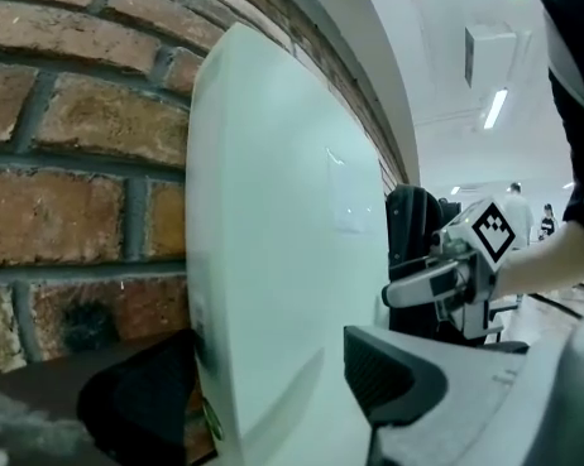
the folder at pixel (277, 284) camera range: 0.097 m
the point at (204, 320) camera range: 0.092 m
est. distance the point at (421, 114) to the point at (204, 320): 3.929 m
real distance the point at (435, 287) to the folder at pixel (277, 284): 0.174 m
